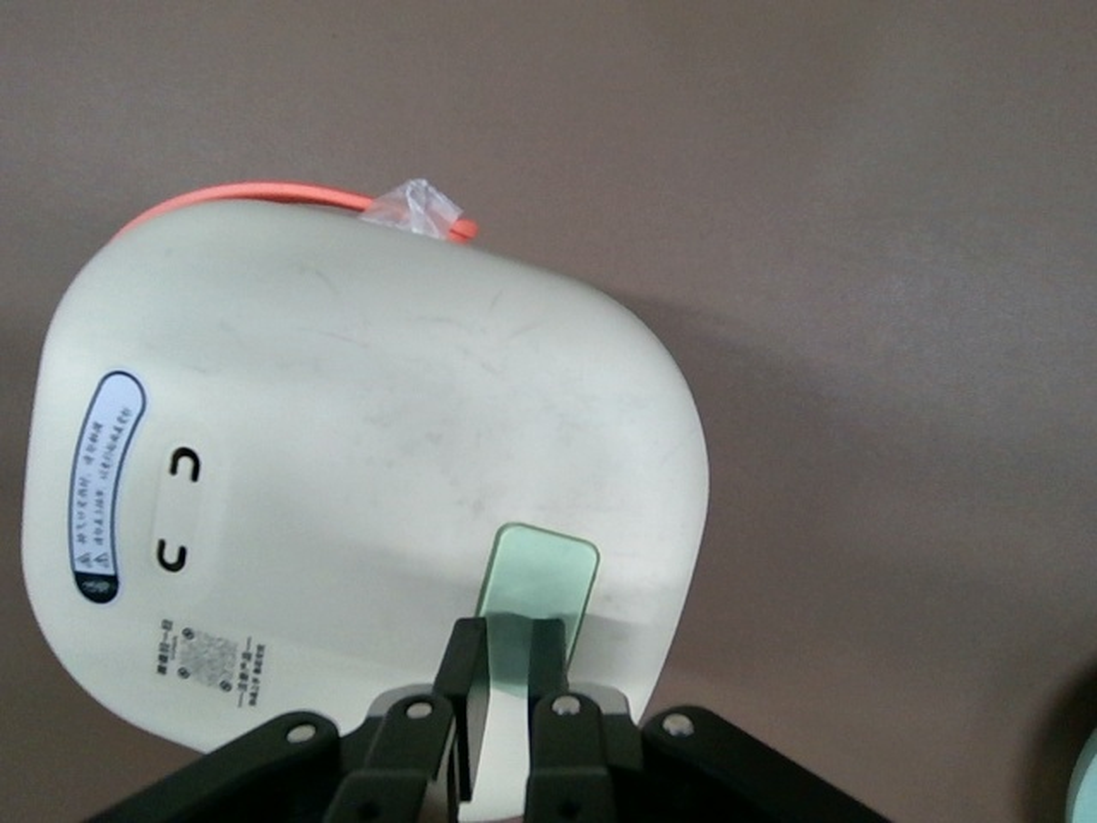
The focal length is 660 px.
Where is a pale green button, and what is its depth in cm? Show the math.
Position in the image: (544, 592)
Edge pixels: (481, 597), (580, 624)
Apparent size = √((580 - 481)² + (624 - 597)²) = 103 px
True size ≈ 2.5 cm
Depth = focal length × true size / apparent size = 660 × 2.5 / 103 = 16.0 cm
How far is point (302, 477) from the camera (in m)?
0.16
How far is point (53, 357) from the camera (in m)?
0.17
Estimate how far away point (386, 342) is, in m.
0.16
